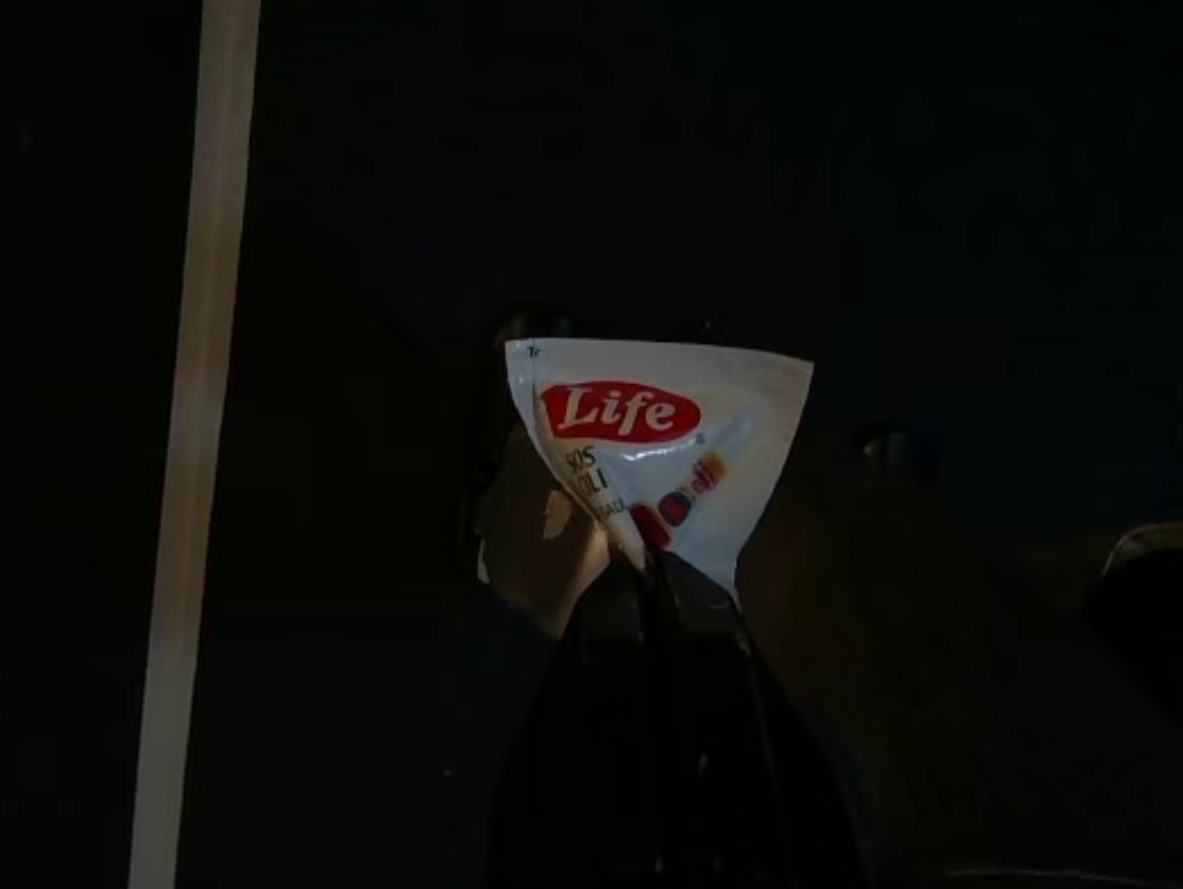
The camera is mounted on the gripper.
How broad is the white sachet near (649, 432) in cm? No need to be exact.
Answer:
4
